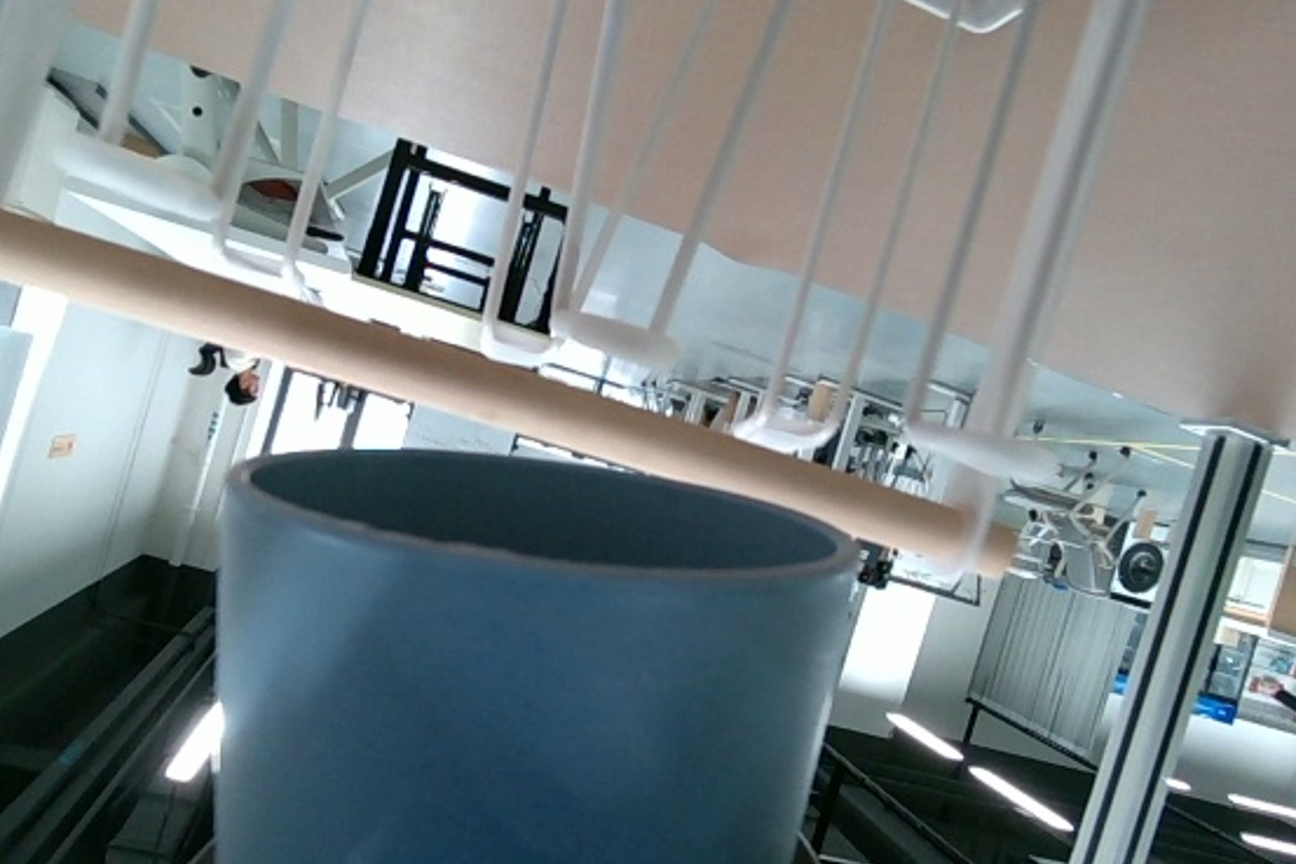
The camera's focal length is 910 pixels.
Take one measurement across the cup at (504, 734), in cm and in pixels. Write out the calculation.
Real size ≈ 6.2 cm
Edges: (223, 734), (819, 734)
Size in pixels = 819 - 223 = 596 px
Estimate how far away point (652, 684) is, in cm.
8.0
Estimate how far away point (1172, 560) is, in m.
0.799
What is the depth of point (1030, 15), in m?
0.224
